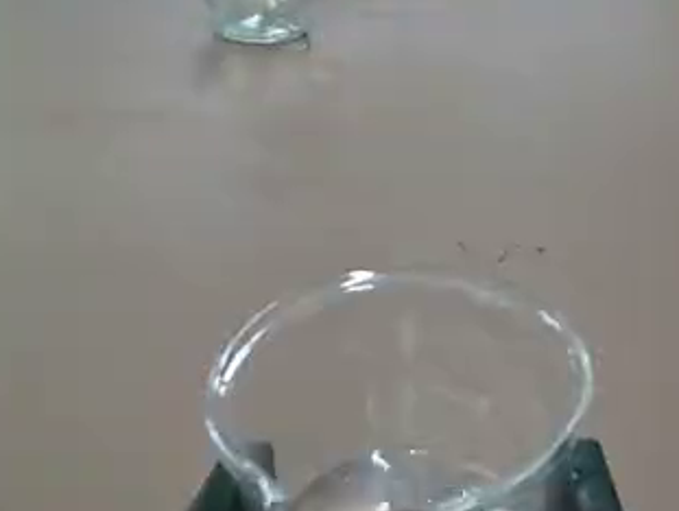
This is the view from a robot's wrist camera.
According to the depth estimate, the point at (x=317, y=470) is 222 millimetres from the camera.
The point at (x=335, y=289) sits 278 millimetres from the camera.
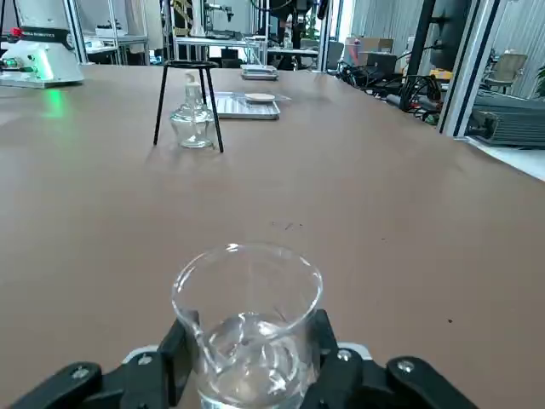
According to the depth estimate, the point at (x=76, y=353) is 192 millimetres from the camera.
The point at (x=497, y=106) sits 752 millimetres from the camera.
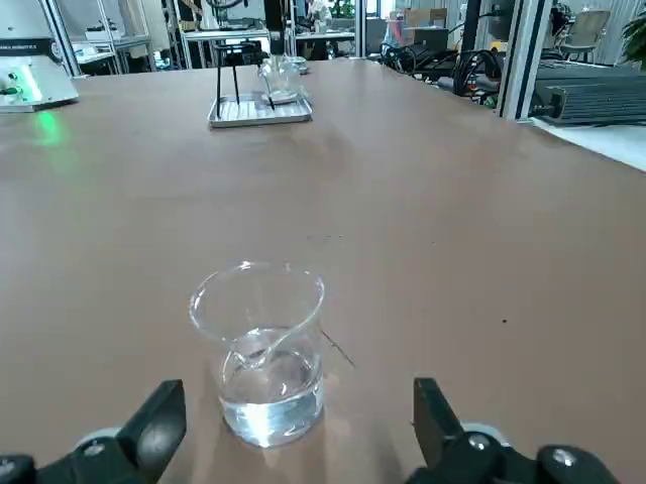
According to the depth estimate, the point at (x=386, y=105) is 841 millimetres from the camera.
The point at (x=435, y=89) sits 993 millimetres from the camera.
